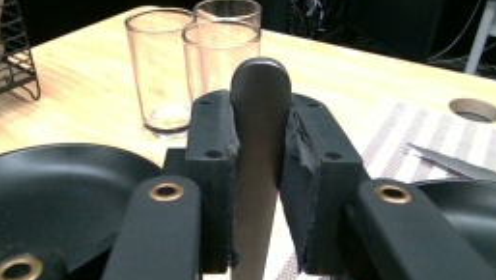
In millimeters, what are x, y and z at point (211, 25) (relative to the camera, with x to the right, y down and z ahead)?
(-32, -98, 355)

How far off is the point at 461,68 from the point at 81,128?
1.883 m

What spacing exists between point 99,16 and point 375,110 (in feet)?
4.085

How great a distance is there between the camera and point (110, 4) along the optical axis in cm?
144.8

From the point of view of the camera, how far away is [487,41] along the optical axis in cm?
189.7

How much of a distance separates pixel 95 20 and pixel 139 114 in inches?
44.65

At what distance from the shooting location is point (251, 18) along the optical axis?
363mm

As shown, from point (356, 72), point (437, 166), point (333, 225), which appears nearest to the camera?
point (333, 225)

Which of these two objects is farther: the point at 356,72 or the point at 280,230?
the point at 356,72

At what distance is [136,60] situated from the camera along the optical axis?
0.359 m

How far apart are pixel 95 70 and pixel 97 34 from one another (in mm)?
132

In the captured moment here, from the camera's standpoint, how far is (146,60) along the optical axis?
352mm

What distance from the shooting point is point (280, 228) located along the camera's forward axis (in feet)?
1.011

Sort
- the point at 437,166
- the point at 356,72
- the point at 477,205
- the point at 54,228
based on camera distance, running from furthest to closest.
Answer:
the point at 356,72, the point at 437,166, the point at 477,205, the point at 54,228

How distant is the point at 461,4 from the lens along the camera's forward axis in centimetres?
181.6

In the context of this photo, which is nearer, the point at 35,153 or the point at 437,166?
the point at 35,153

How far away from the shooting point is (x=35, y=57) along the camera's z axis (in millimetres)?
549

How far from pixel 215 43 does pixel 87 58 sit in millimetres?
261

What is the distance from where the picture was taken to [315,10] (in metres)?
1.905

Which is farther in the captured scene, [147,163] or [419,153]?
[419,153]

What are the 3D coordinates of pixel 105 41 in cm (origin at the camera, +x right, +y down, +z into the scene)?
(-21.1, -14.5, 59.7)

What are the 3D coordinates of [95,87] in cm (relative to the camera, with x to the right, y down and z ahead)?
(-18.0, -6.1, 48.0)

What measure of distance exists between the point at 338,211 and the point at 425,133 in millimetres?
364
